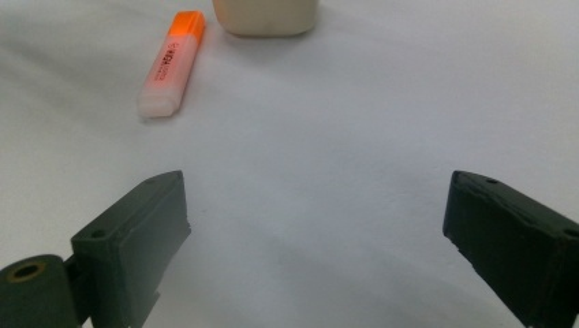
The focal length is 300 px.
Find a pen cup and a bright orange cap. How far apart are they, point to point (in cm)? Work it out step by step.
Pen cup: at (262, 18), depth ≈ 21.7 cm
Bright orange cap: at (187, 23), depth ≈ 23.1 cm
Difference in the image plane ≈ 6.0 cm
Depth difference = 23.1 - 21.7 = 1.4 cm
Distance = √(difference in the image plane² + depth difference²) = √(6.0² + 1.4²) = 6.2 cm
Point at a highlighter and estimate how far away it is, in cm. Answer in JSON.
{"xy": [165, 82], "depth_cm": 18.3}
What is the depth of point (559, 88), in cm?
18.4
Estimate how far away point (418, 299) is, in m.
0.113
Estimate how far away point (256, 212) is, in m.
0.140
